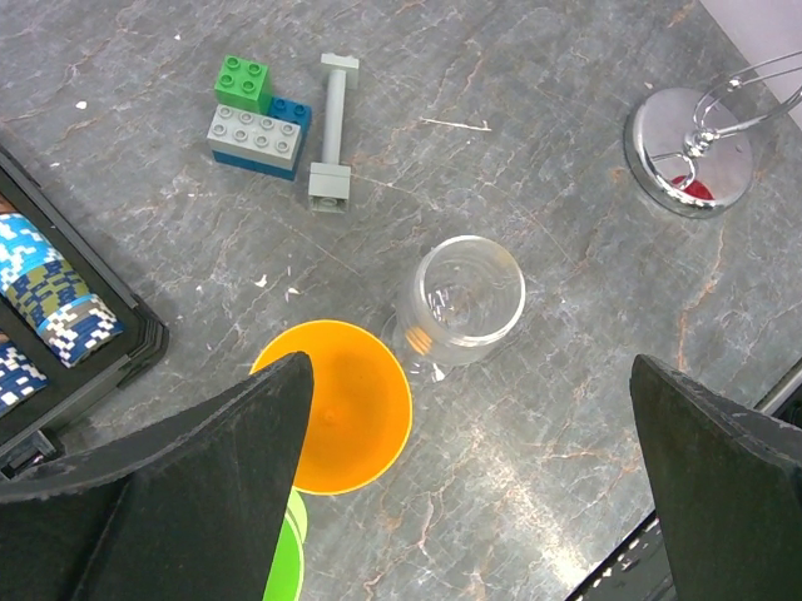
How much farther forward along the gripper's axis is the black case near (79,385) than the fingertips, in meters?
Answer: 0.096
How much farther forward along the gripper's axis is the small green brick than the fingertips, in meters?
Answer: 0.306
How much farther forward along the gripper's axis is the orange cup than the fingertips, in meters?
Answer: 0.101
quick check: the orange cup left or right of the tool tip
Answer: left
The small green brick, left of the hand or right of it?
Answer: left
